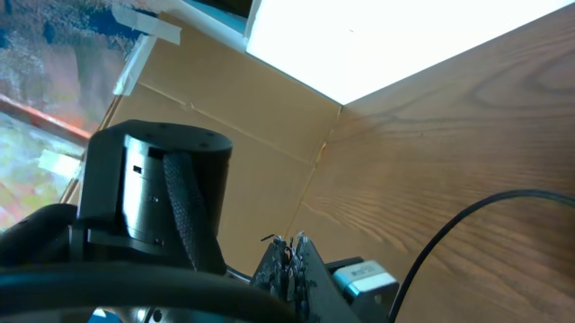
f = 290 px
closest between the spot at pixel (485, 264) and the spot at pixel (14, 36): the spot at pixel (485, 264)
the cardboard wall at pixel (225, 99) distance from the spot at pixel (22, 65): 500 mm
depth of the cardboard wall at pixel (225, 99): 849 mm
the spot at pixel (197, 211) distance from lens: 139 mm
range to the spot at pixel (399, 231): 441 mm
